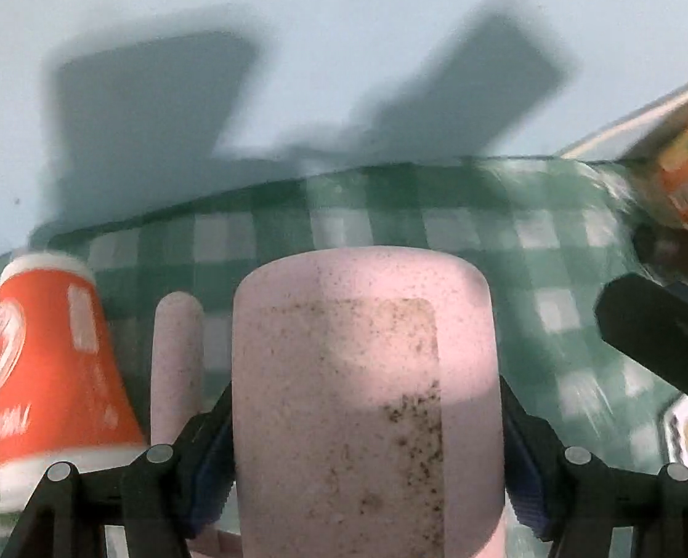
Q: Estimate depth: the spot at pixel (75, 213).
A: 178 mm
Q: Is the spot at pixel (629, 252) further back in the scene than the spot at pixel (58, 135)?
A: Yep
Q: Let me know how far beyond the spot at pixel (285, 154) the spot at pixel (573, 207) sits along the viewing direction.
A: 56 mm
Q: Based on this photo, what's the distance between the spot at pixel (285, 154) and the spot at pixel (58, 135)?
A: 120 mm
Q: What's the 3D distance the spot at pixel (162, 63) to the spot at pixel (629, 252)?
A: 337 mm
